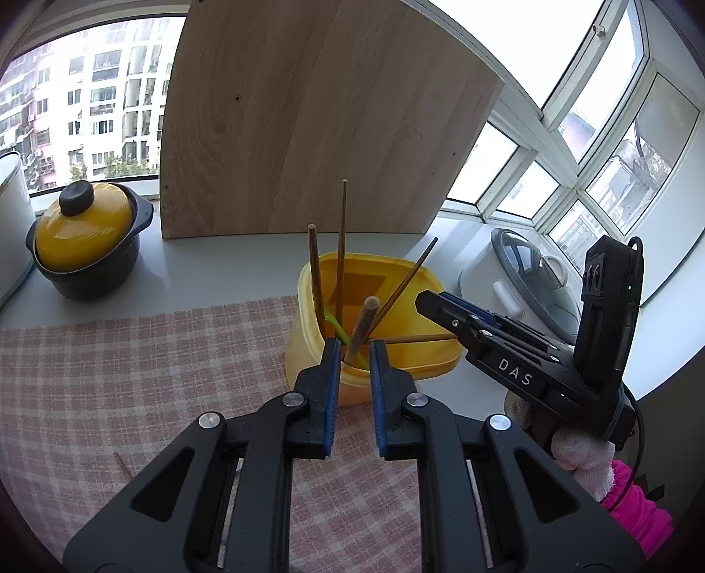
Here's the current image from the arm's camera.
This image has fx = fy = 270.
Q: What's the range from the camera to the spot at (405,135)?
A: 400 mm.
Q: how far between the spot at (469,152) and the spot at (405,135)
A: 189 mm.
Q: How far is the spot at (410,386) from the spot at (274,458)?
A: 53 mm.
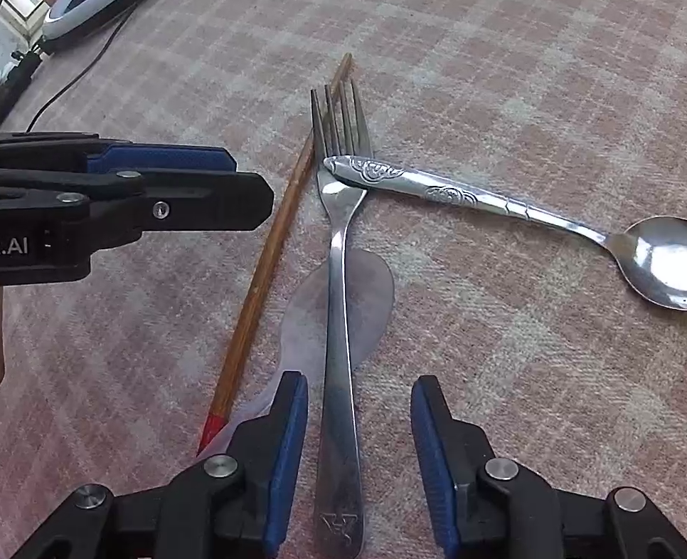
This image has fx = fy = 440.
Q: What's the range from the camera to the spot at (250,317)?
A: 161 mm.
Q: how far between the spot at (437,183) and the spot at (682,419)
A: 118 mm.
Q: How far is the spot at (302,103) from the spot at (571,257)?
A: 139 mm.
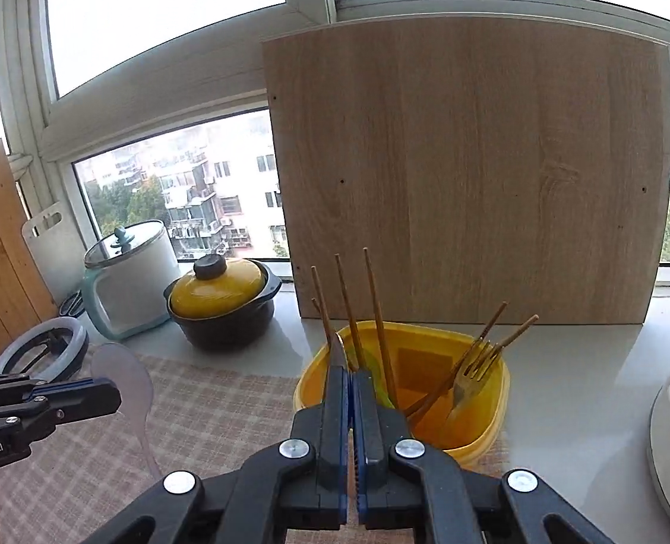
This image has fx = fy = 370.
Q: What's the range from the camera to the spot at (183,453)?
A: 360 mm.
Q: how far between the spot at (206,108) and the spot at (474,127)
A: 403 mm.
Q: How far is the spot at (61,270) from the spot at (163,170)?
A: 372 mm.
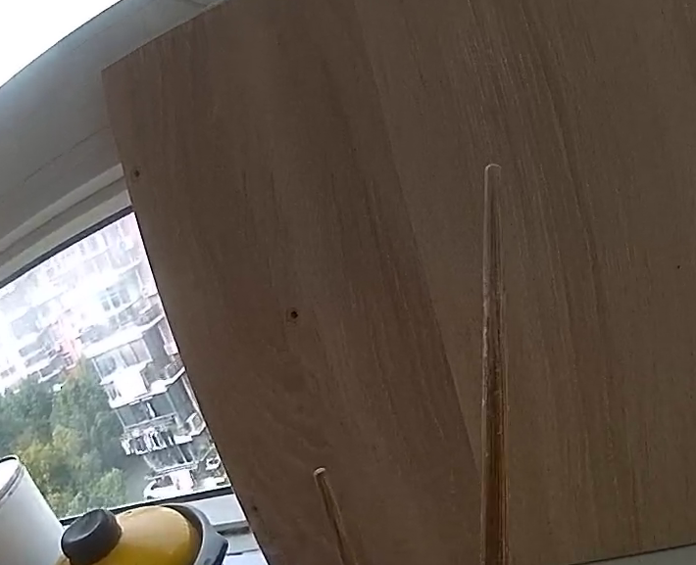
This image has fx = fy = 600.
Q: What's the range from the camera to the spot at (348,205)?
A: 343 mm.
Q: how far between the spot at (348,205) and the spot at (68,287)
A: 341 mm.
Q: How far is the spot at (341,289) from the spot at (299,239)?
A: 39 mm.
